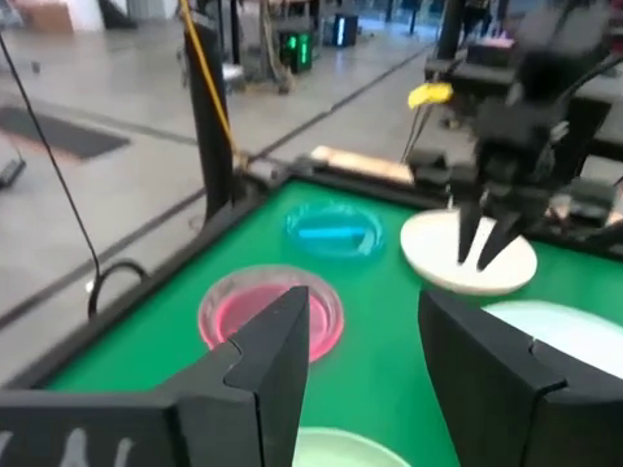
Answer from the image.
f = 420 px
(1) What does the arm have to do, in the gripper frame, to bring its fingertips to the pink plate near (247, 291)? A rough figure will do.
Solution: 0.10 m left / 0.17 m down / 0.35 m forward.
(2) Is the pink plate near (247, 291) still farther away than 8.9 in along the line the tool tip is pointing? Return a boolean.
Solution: True
